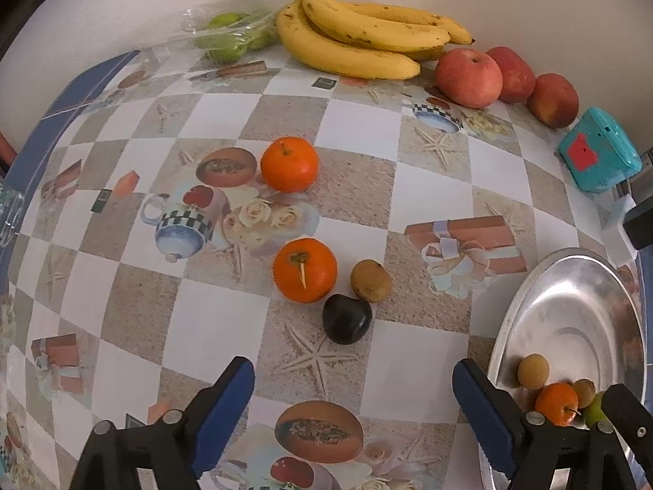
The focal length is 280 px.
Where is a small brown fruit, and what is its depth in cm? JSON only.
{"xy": [371, 280], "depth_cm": 15.4}
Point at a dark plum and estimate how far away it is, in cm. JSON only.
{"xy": [347, 319], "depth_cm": 14.7}
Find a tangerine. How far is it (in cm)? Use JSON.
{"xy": [304, 270], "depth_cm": 14.0}
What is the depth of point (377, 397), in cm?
15.6
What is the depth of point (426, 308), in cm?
17.3
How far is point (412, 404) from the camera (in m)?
0.156
